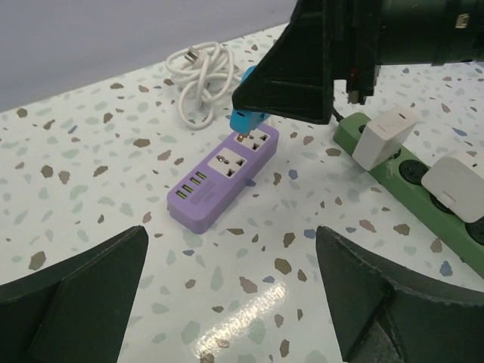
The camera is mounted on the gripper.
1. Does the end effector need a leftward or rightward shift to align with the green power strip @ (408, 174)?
My answer: right.
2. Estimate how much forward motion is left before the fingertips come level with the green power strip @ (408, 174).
15.2 cm in the pointing direction.
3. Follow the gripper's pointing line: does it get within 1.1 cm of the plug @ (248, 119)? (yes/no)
no
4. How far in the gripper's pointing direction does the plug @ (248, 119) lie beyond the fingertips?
Looks like 12.0 cm.
